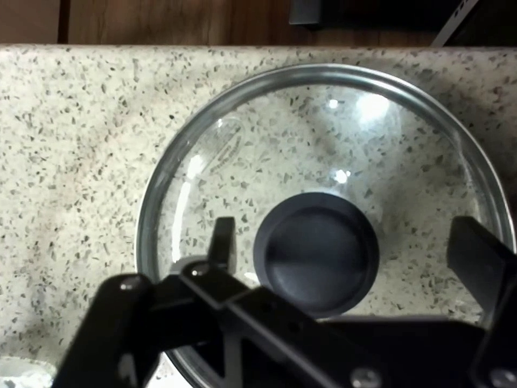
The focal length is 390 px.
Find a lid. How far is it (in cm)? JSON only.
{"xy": [322, 154], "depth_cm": 21.4}
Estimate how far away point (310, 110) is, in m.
0.216
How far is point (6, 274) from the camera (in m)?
0.232
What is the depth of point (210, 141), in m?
0.222
